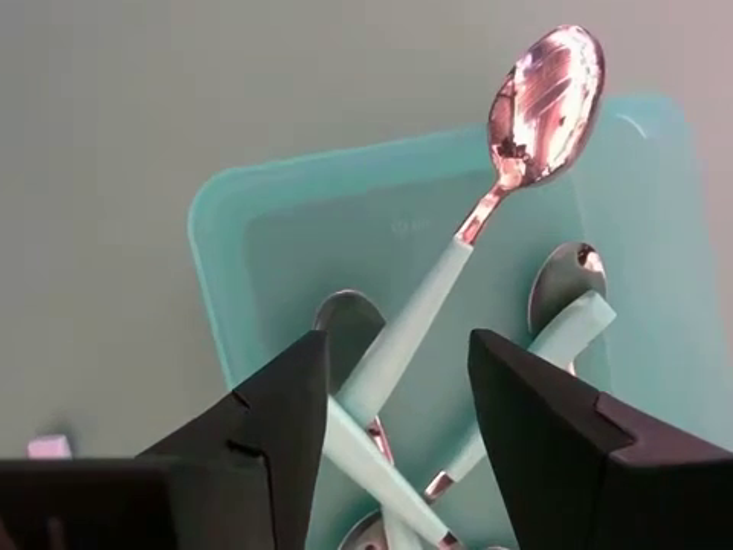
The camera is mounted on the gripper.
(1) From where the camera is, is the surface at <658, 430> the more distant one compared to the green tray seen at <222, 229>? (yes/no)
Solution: no
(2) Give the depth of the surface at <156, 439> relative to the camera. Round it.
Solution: Approximately 0.23 m.
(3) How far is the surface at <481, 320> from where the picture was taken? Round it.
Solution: Somewhere near 0.24 m.
